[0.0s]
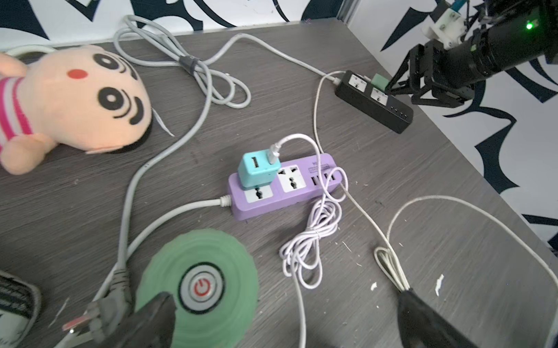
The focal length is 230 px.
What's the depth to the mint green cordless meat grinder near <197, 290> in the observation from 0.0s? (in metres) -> 0.146 meters
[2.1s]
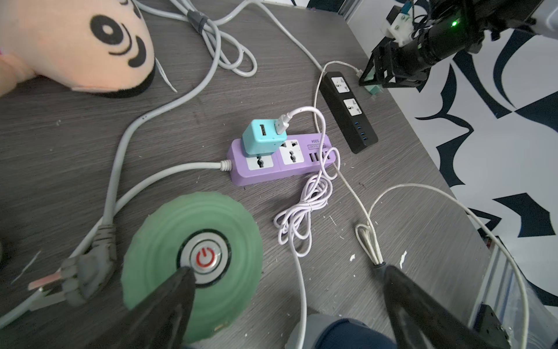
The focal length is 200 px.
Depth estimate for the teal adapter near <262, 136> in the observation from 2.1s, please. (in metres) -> 0.205 meters
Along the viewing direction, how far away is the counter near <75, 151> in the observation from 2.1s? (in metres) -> 0.189 meters
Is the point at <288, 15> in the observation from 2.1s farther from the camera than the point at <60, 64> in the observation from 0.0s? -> yes
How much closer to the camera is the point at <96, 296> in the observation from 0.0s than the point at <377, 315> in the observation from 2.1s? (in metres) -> 0.060 meters
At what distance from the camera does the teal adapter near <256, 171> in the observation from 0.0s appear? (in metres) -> 0.246 meters
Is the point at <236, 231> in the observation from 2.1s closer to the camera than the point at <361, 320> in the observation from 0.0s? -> yes
